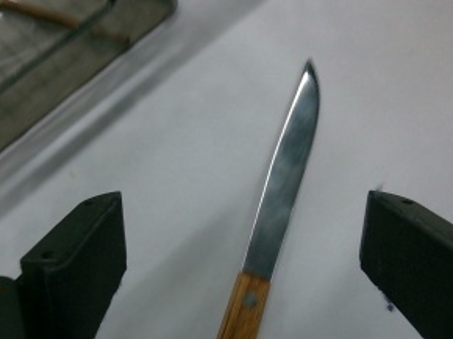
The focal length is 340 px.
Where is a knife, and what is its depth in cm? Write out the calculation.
Location: (277, 205)
Edge pixels: (256, 217), (286, 226)
Size in pixels = √((286 - 256)² + (226 - 217)²) = 31 px
Real size ≈ 1.3 cm
Depth = focal length × real size / size in pixels = 340 × 1.3 / 31 = 14.3 cm
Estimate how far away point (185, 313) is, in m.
0.137
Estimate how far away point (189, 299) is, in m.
0.138
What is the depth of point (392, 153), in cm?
15.6
